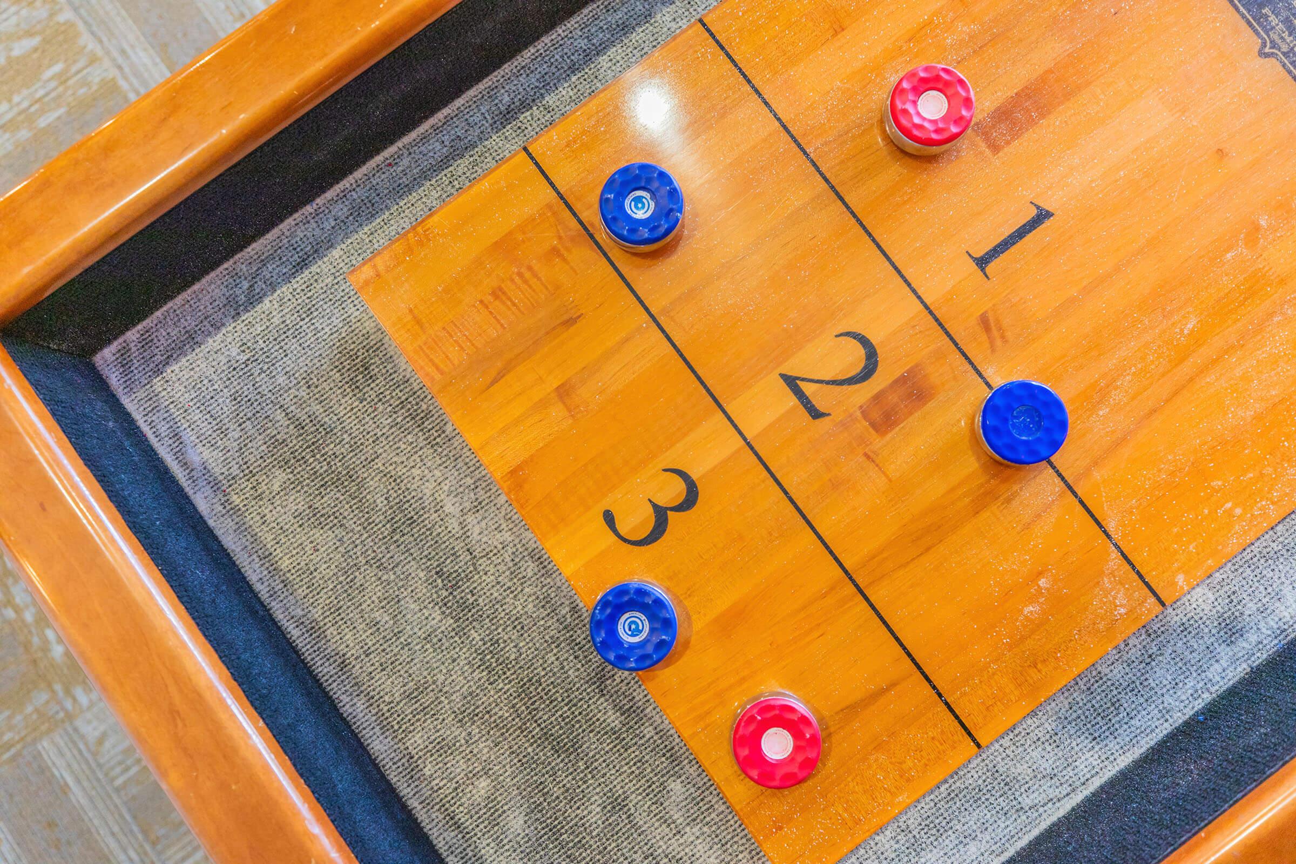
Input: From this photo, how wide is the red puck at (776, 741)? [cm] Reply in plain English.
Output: The real width of the red puck at (776, 741) is roughly 5.8 centimeters.
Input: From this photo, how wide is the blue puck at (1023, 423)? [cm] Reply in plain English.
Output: The real width of the blue puck at (1023, 423) is roughly 5.8 centimeters.
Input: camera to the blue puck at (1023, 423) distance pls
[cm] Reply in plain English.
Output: Along the camera's viewing axis, the blue puck at (1023, 423) is 56.5 centimeters out.
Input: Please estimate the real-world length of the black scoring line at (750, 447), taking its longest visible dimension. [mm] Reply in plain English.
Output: Based on the photo, the length of the black scoring line at (750, 447) is estimated at 490 millimeters.
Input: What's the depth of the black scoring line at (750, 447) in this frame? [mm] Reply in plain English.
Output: Looking through the camera, the black scoring line at (750, 447) is about 584 millimeters away.
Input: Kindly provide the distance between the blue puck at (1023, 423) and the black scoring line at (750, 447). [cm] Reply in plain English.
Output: The distance of the blue puck at (1023, 423) from the black scoring line at (750, 447) is about 17.1 centimeters.
